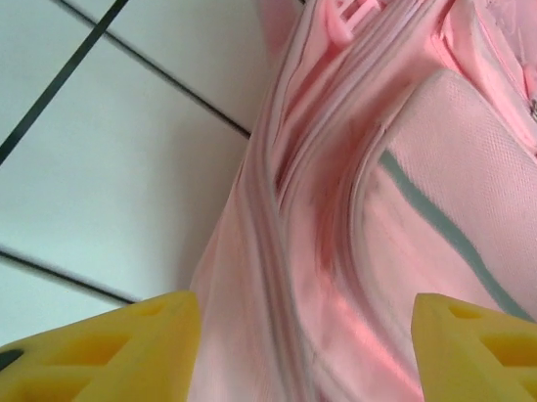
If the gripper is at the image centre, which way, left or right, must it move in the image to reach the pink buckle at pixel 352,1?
right
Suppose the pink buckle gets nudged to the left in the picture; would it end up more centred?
yes
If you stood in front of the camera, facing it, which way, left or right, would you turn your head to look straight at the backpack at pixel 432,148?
left
